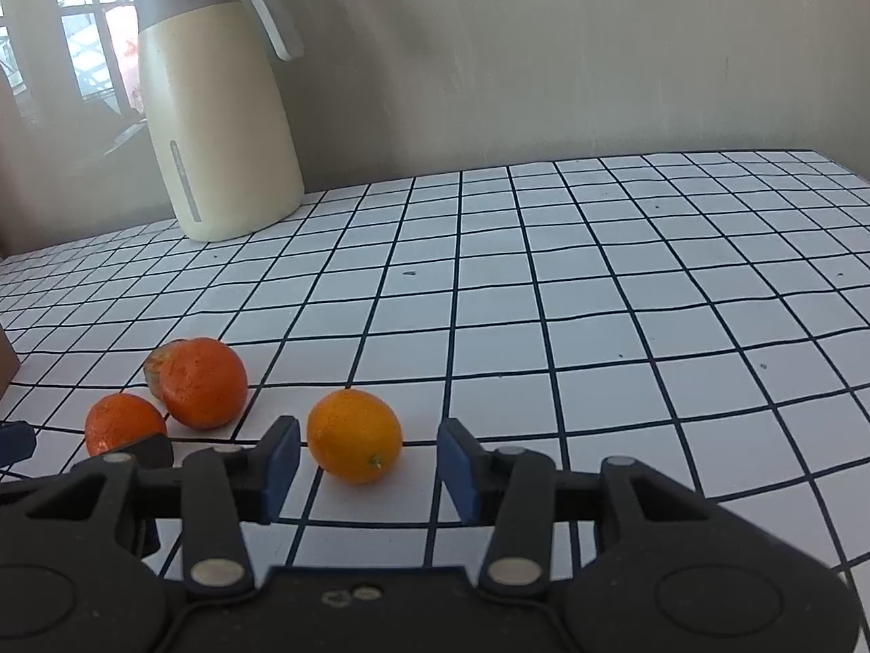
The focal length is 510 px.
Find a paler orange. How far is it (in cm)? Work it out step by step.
Position in the image: (355, 436)
Edges: (308, 413), (398, 458)
Size in the image = √((398 − 308)² + (458 − 413)²) = 101 px
Actual size ≈ 3.6 cm
Distance = focal length × actual size / size in the image = 510 × 3.6 / 101 = 18.2 cm
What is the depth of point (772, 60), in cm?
36.9
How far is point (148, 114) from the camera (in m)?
0.42
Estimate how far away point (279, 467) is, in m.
0.11
